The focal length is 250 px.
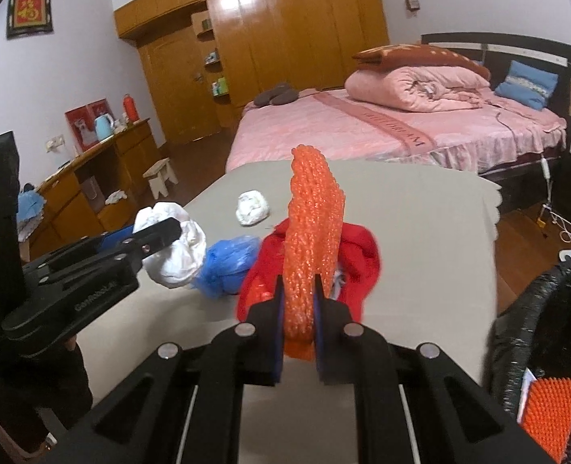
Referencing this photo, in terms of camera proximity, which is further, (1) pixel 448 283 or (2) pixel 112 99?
(2) pixel 112 99

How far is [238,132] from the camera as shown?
47.37 inches

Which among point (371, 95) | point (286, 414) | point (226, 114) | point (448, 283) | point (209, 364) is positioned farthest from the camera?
point (226, 114)

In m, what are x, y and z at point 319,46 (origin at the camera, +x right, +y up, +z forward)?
(0.404, 2.352, 2.478)

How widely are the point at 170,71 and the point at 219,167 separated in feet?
6.87

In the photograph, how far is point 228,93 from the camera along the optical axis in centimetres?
287.3

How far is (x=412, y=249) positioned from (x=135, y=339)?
1.199 feet

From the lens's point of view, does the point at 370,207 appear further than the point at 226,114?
No

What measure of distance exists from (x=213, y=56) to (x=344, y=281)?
3.44 meters

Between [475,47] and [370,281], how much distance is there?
7.655 ft

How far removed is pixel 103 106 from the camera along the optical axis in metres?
1.85

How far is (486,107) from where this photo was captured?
2.921ft

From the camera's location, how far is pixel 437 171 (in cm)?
39.0

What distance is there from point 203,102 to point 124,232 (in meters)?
3.70

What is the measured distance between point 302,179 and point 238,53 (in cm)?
322.2

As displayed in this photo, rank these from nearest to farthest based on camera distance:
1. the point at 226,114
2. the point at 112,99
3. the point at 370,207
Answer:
1. the point at 370,207
2. the point at 112,99
3. the point at 226,114

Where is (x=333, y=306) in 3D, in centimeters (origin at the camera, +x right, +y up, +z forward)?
(1.9, -2.9, 9.3)

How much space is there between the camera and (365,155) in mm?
709

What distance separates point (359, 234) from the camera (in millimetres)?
241

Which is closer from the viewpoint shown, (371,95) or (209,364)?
(209,364)

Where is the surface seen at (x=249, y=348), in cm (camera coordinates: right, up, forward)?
(-1.2, -3.8, 7.4)

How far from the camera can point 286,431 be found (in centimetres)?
15.1

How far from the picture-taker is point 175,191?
2048 millimetres
